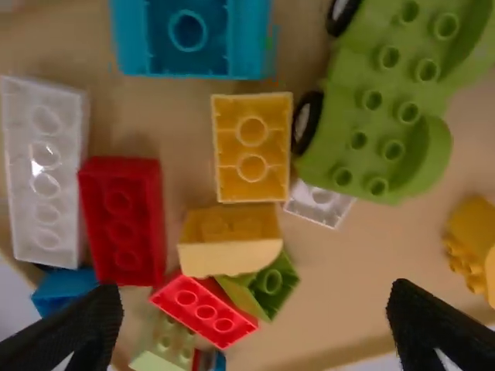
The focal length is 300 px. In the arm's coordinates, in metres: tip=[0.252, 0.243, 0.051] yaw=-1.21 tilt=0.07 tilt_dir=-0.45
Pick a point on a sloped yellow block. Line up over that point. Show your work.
Sloped yellow block: at (231, 242)
Spot straight below the gripper: (248, 196)
Gap right in the image: about -0.009 m
Gap up in the image: about -0.010 m
Image right, in the arm's axes = (cos(yaw), sin(yaw)) = (cos(-1.21), sin(-1.21)) = (0.353, -0.936)
Image up, in the arm's axes = (-sin(yaw), cos(yaw)) = (0.936, 0.353)
Move = gap right * image right + gap up * image up = -0.009 * (0.353, -0.936) + (-0.010) * (0.936, 0.353) = (-0.013, 0.005) m
Target = tip + move = (0.252, 0.243) + (-0.013, 0.005) = (0.239, 0.248) m
Distance to move = sqrt((-0.013)^2 + 0.005^2) = 0.014 m
Lined up already (within 0.02 m)? 0.014 < 0.02, so yes
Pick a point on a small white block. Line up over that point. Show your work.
Small white block: at (319, 203)
Spot straight below the gripper: (248, 196)
Gap right in the image: about 0.036 m
Gap up in the image: about 0.000 m
Image right, in the arm's axes = (cos(yaw), sin(yaw)) = (cos(-1.21), sin(-1.21)) = (0.353, -0.936)
Image up, in the arm's axes = (-sin(yaw), cos(yaw)) = (0.936, 0.353)
Move = gap right * image right + gap up * image up = 0.036 * (0.353, -0.936) + 0.000 * (0.936, 0.353) = (0.013, -0.034) m
Target = tip + move = (0.252, 0.243) + (0.013, -0.034) = (0.265, 0.209) m
Distance to move = sqrt(0.013^2 + (-0.034)^2) = 0.036 m
Lined up already (within 0.02 m)? 0.036 >= 0.02, so no
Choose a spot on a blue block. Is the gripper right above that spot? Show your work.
Blue block: at (186, 35)
Spot straight below the gripper: (248, 196)
Gap right in the image: about -0.023 m
Gap up in the image: about 0.078 m
Image right, in the arm's axes = (cos(yaw), sin(yaw)) = (cos(-1.21), sin(-1.21)) = (0.353, -0.936)
Image up, in the arm's axes = (-sin(yaw), cos(yaw)) = (0.936, 0.353)
Move = gap right * image right + gap up * image up = -0.023 * (0.353, -0.936) + 0.078 * (0.936, 0.353) = (0.065, 0.049) m
Target = tip + move = (0.252, 0.243) + (0.065, 0.049) = (0.317, 0.292) m
Distance to move = sqrt(0.065^2 + 0.049^2) = 0.081 m
Lined up (within 0.02 m)? 0.081 >= 0.02, so no
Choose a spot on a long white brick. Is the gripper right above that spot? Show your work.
Long white brick: at (42, 171)
Spot straight below the gripper: (248, 196)
Gap right in the image: about -0.098 m
Gap up in the image: about 0.022 m
Image right, in the arm's axes = (cos(yaw), sin(yaw)) = (cos(-1.21), sin(-1.21)) = (0.353, -0.936)
Image up, in the arm's axes = (-sin(yaw), cos(yaw)) = (0.936, 0.353)
Move = gap right * image right + gap up * image up = -0.098 * (0.353, -0.936) + 0.022 * (0.936, 0.353) = (-0.014, 0.099) m
Target = tip + move = (0.252, 0.243) + (-0.014, 0.099) = (0.238, 0.342) m
Distance to move = sqrt((-0.014)^2 + 0.099^2) = 0.100 m
Lined up (within 0.02 m)? 0.100 >= 0.02, so no
